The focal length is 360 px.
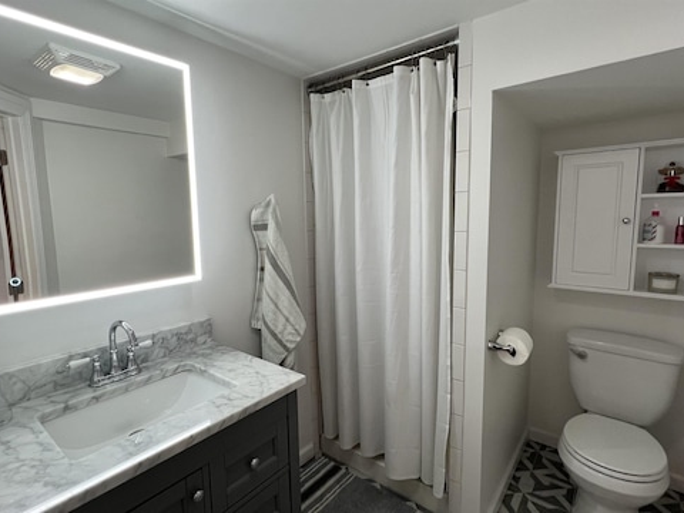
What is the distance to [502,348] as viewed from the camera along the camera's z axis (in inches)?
63.5

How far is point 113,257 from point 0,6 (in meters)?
0.82

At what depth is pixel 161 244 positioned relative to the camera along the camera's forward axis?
1.44m

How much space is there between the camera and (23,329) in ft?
3.62

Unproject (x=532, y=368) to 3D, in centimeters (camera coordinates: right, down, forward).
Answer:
(121, 71, 234)

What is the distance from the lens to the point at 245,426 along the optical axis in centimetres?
114

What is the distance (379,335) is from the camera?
1.88 meters

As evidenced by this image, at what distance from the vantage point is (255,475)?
1.19m

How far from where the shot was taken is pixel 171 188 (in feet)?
4.83

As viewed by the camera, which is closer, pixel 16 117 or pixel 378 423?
pixel 16 117

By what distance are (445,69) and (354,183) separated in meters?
0.65

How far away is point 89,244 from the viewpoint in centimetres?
126

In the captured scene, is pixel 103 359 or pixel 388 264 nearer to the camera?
pixel 103 359

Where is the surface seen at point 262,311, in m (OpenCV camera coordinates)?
(-0.39, 0.27, 1.74)

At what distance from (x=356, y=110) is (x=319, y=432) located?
6.16ft

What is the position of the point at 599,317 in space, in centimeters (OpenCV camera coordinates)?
(145, 34, 210)

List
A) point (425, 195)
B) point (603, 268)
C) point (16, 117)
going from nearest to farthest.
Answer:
point (16, 117) → point (425, 195) → point (603, 268)

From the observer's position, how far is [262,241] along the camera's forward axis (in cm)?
176

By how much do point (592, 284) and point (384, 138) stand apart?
1335 mm

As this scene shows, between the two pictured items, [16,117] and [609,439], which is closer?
[16,117]

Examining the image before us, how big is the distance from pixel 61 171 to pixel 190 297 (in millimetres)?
654

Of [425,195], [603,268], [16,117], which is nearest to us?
[16,117]

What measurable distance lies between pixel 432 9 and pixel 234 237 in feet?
4.08
